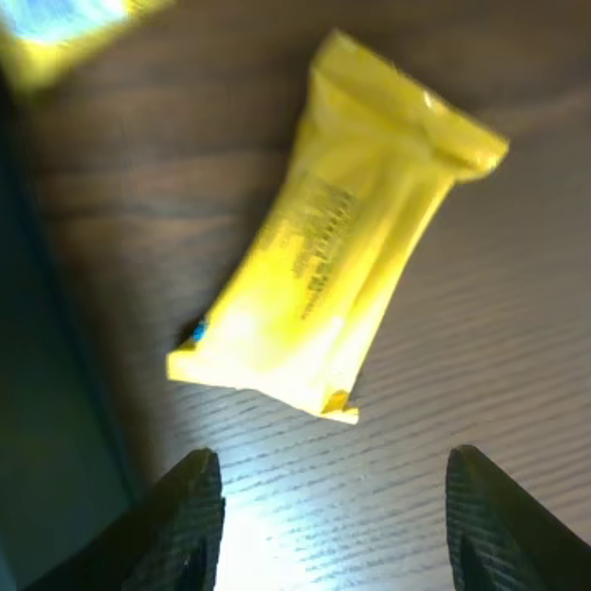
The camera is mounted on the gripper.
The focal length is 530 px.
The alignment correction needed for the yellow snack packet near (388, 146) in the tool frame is 0.018 m to the right and 0.044 m up.
